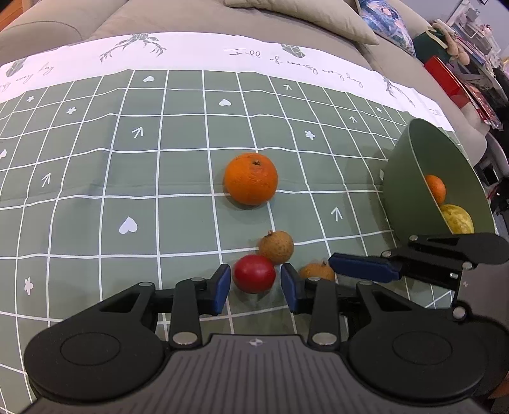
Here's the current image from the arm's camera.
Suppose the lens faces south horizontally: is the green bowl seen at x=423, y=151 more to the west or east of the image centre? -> West.
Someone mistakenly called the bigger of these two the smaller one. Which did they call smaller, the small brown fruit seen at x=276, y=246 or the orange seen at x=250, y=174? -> The orange.
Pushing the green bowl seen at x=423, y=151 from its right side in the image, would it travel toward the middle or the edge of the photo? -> The middle.
